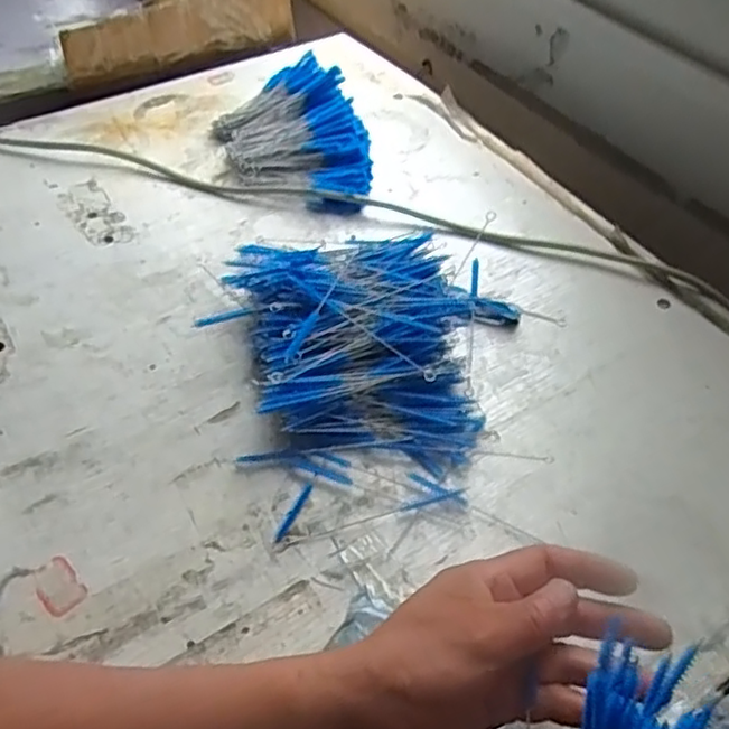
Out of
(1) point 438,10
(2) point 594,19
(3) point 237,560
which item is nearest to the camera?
(3) point 237,560

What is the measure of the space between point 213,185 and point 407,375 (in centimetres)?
31.8

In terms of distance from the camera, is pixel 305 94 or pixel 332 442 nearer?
pixel 332 442

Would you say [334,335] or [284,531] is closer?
[284,531]

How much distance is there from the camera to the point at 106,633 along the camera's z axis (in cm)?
41.9

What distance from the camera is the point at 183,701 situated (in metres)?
0.337

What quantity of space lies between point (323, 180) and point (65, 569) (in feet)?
1.348

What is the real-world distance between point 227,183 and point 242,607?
1.405 feet

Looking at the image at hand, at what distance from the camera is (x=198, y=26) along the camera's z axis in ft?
2.834

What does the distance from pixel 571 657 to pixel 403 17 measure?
0.911m

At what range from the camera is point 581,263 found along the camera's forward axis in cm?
64.8

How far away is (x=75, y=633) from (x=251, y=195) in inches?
16.68

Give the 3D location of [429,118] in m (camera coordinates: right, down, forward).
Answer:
(0.072, -0.274, 0.805)

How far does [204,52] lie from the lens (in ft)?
2.943

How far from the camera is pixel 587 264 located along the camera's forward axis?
2.127ft

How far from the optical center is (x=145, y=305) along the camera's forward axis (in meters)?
0.598

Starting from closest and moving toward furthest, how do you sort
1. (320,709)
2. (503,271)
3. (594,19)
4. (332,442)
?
(320,709)
(332,442)
(503,271)
(594,19)

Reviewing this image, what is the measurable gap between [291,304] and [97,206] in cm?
27.1

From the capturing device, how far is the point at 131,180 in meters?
0.718

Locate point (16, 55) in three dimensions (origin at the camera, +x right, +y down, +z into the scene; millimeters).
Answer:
(-409, -363, 845)

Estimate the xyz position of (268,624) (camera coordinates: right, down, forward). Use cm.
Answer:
(-5.7, 15.4, 42.7)

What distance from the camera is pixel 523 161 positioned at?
2.473 ft

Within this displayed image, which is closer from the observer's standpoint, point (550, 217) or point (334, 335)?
point (334, 335)
